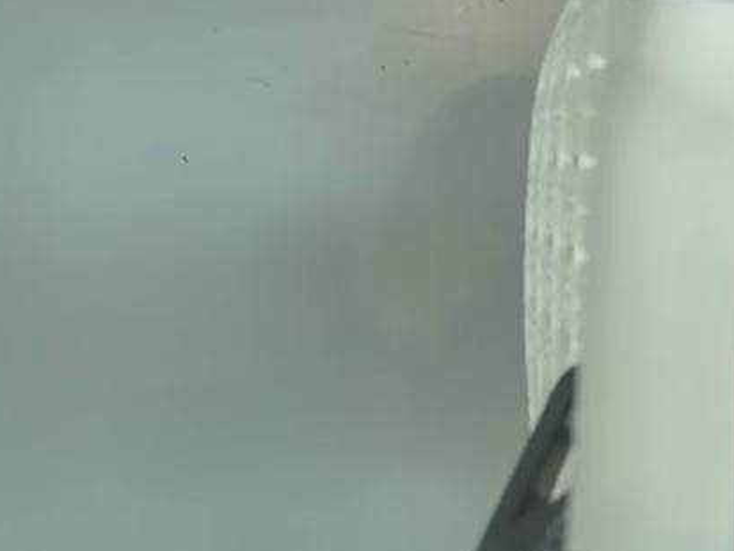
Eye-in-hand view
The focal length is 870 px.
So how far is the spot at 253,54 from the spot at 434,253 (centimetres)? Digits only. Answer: 10.7
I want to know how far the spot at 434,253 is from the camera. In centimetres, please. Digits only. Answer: 38.4
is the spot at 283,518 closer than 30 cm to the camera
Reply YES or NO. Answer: NO.
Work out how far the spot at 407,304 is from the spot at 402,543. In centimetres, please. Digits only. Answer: 11.5
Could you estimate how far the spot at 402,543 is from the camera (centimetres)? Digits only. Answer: 41.1
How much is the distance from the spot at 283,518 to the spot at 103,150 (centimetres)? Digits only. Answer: 16.9
